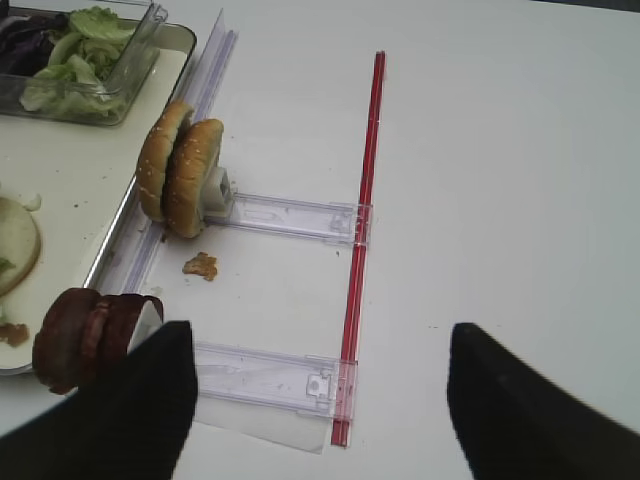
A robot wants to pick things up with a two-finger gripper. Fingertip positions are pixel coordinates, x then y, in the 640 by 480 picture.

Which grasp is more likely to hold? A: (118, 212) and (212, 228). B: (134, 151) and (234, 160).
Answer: B

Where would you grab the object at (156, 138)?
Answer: [[138, 153], [226, 168]]

